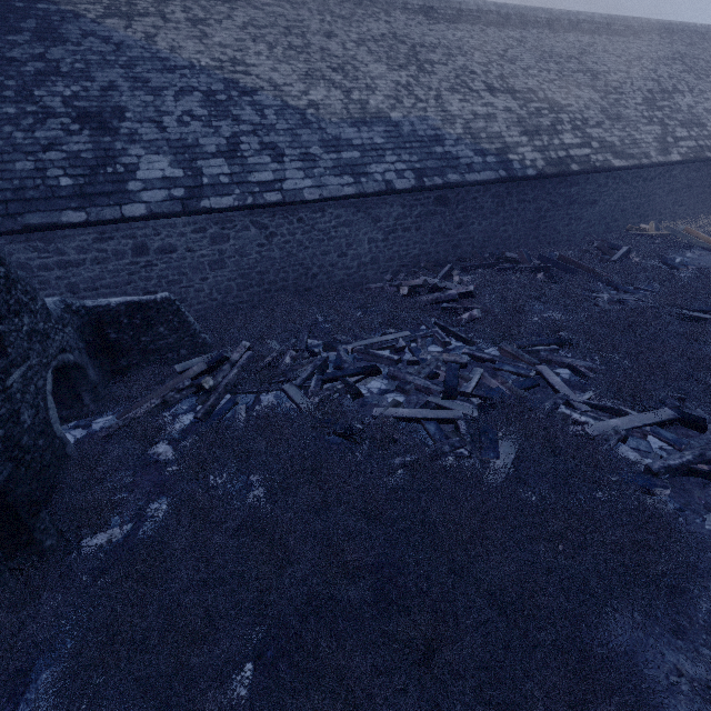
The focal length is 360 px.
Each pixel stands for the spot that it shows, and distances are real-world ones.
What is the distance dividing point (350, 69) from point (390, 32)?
3184mm

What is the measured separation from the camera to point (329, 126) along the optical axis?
398 inches

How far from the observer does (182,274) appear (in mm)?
8812

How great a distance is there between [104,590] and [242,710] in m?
1.79

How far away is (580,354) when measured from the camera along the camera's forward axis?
671 centimetres

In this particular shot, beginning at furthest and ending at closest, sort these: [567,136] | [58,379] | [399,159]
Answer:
[567,136] → [399,159] → [58,379]

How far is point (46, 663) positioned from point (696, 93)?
90.2ft

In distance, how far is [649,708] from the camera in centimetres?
238

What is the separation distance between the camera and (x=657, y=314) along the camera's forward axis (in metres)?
7.87

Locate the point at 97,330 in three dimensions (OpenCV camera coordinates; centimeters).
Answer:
(-459, -44, 631)

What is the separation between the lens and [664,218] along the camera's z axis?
51.4 ft

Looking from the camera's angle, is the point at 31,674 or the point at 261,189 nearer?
the point at 31,674

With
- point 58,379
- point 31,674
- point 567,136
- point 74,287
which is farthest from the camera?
point 567,136

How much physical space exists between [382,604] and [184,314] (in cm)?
596

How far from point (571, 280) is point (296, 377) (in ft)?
27.8

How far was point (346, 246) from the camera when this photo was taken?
33.5 feet

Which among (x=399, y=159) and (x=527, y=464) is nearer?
(x=527, y=464)

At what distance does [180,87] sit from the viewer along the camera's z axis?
30.5 ft

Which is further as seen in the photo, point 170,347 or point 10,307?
point 170,347

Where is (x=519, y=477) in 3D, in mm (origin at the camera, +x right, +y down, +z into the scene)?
(1973, 1465, 4281)

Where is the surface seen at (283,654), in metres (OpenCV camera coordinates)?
(-0.62, 2.58, 3.06)

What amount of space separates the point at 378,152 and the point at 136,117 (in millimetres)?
6192

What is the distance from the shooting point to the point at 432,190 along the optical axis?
10602 mm
